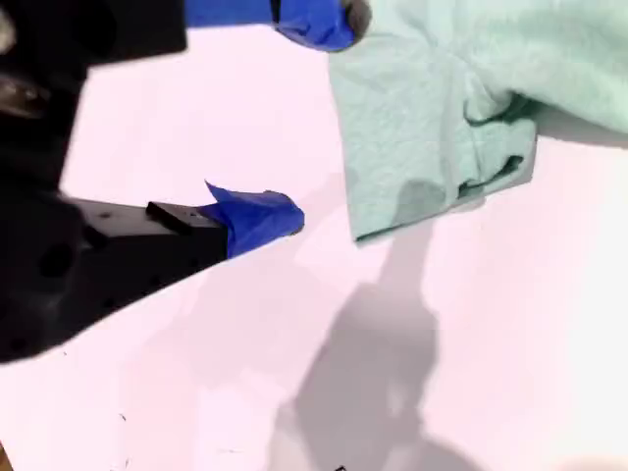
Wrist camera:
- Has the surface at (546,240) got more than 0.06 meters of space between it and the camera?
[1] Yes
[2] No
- 1
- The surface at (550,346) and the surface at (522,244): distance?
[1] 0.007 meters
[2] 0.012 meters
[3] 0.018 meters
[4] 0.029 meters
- 4
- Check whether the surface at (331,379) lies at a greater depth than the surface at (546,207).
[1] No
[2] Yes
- 2
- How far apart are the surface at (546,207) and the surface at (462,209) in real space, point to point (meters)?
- 0.023 meters.
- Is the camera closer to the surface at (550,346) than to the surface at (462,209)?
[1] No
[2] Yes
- 2
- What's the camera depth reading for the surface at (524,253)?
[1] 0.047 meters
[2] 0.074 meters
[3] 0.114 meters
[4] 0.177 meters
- 3
